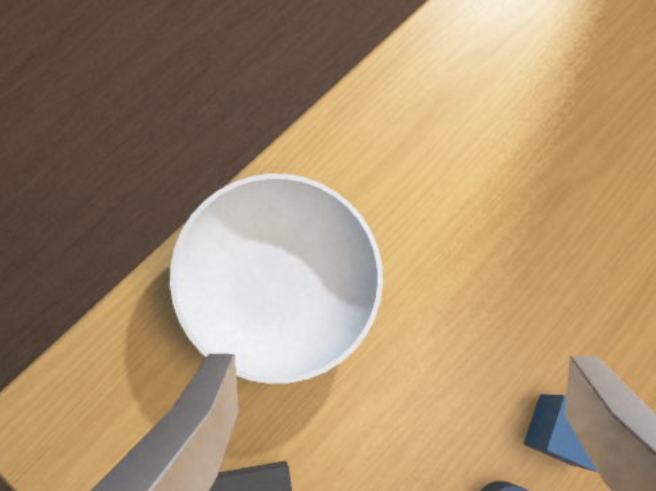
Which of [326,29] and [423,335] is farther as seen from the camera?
[326,29]

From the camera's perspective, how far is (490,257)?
0.43 meters

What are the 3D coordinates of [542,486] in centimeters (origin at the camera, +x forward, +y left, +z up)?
(40.2, -13.1, -14.7)

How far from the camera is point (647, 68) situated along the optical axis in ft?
1.55

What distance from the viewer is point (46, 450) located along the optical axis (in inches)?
14.64

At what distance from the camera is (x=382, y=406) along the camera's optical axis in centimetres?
40.0

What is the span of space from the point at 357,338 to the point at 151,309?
125 mm

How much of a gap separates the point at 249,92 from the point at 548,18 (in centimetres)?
96.9

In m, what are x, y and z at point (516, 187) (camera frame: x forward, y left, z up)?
(0.440, -0.127, 0.039)

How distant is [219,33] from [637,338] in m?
1.17

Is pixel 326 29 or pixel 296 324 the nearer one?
pixel 296 324

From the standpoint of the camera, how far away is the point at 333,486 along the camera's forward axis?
1.270 feet

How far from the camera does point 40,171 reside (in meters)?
1.28

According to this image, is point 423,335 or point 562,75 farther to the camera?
point 562,75

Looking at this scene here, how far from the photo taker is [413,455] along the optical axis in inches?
15.61

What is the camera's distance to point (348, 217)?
0.40m

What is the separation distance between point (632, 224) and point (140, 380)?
33.5 centimetres
